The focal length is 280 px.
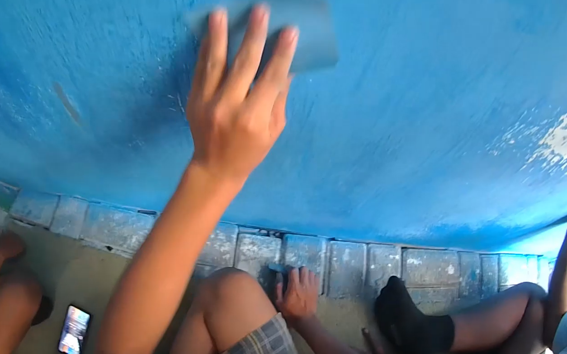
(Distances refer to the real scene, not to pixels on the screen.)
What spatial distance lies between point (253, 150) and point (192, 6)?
131mm

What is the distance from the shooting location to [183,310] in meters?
0.459

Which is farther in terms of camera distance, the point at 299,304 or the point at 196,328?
the point at 299,304

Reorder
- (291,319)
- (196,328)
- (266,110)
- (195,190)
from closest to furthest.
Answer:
(266,110), (195,190), (196,328), (291,319)

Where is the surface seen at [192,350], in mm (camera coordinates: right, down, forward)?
(-154, 316, 409)

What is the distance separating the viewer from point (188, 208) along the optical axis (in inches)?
9.50

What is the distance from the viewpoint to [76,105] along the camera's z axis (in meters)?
0.288

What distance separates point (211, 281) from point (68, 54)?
0.430 meters

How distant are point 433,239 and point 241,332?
0.520 m

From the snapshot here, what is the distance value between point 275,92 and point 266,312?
0.389 metres

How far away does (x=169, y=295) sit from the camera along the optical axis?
240 mm

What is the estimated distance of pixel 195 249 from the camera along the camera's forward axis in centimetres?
24.9

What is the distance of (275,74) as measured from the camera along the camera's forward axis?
0.676 ft

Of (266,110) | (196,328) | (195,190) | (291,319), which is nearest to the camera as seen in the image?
(266,110)

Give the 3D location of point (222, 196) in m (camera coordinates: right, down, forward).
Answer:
(-0.057, 0.018, 0.255)

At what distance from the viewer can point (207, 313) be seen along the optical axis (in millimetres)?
432

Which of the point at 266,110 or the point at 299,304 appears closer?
the point at 266,110

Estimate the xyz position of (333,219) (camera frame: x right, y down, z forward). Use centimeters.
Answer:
(10.5, 8.6, 56.0)

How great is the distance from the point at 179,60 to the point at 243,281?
385mm

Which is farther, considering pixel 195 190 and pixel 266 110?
pixel 195 190

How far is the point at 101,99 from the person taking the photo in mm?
284

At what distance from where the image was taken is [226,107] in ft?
0.668

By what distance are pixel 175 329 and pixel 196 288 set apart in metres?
0.099
